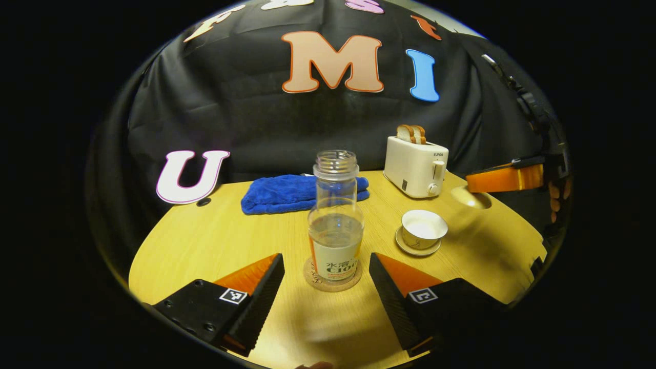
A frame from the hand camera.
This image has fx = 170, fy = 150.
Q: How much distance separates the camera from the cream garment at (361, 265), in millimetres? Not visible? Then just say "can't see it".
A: can't see it
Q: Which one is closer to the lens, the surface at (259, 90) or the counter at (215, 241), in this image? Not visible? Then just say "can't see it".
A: the counter at (215, 241)
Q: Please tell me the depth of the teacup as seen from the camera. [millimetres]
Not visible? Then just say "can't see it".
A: approximately 252 mm
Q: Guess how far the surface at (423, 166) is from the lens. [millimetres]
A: approximately 383 mm
